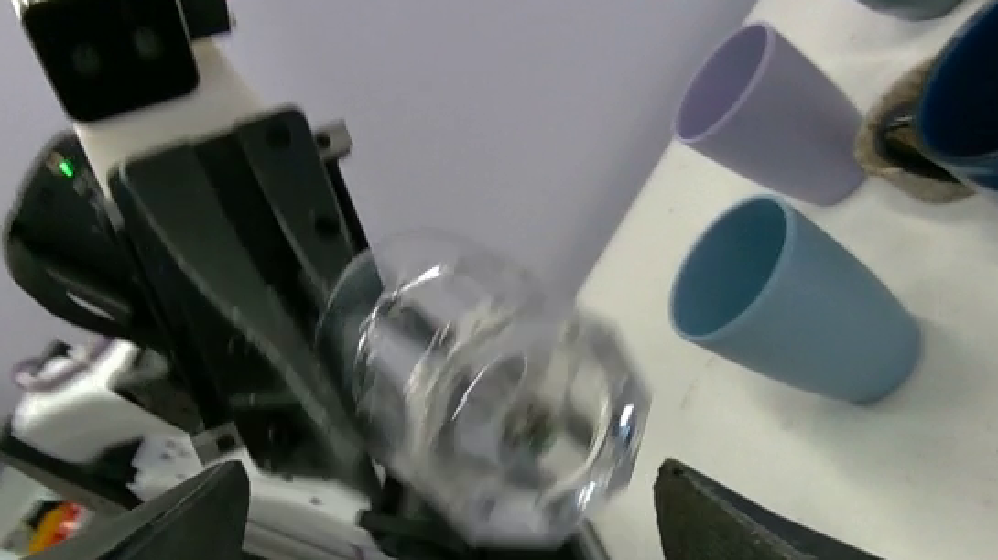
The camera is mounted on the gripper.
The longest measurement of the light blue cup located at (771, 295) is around 4.7 inches.
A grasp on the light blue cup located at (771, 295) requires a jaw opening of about 2.7 inches.
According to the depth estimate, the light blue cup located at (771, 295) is 12.1 inches from the camera.
